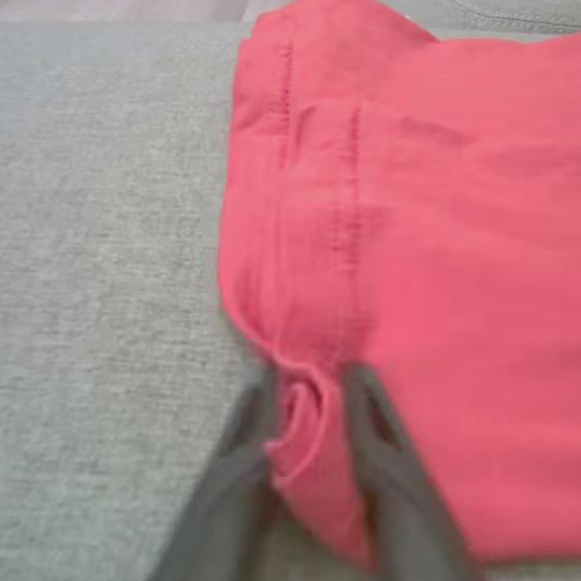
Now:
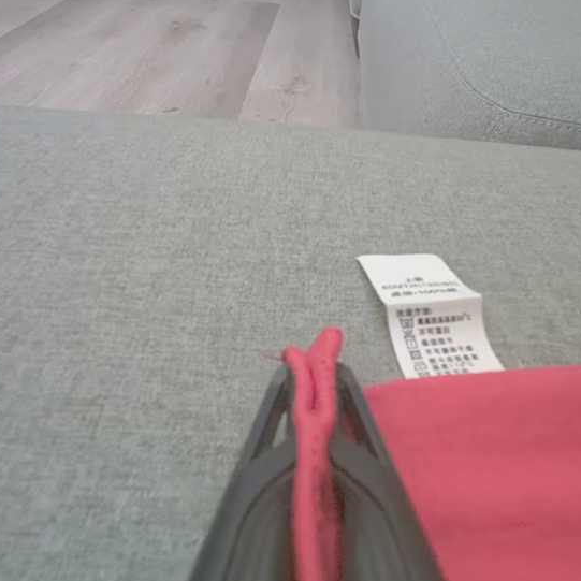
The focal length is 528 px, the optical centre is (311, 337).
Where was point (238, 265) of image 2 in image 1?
[203, 106]
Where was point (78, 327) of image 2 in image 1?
[64, 149]
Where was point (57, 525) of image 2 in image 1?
[50, 265]
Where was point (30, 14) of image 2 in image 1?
out of view
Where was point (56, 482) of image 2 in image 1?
[48, 241]
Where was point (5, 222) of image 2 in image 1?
out of view
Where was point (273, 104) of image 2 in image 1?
hidden
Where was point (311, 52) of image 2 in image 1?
out of view
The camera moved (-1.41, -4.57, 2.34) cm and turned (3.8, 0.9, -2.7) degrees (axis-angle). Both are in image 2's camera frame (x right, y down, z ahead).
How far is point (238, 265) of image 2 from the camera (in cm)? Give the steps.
In image 1: (203, 106)
Lens distortion: small
Without the rotation = (203, 106) rotated by (-3.8, -0.9, 2.7) degrees = (207, 141)
Shift in y = 141 - 265 = -124 px
Pixels from centre = 141 - 337 = -196 px
Depth = (focal length * move down - pixels from centre * move ahead) / shift = (528 * (-4.57) - (-196) * 2.34) / (-124) = (-2412.96 - (-458.64)) / (-124) = -1954.32 / (-124) = 15.8 cm
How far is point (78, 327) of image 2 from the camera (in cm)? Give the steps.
In image 1: (64, 149)
Lens distortion: small
Without the rotation = (64, 149) rotated by (-3.8, -0.9, 2.7) degrees = (68, 175)
Shift in y = 175 - 327 = -152 px
Pixels from centre = 175 - 337 = -162 px
Depth = (focal length * move down - pixels from centre * move ahead) / shift = (528 * (-4.57) - (-162) * 2.34) / (-152) = (-2412.96 - (-379.08)) / (-152) = -2033.88 / (-152) = 13.4 cm
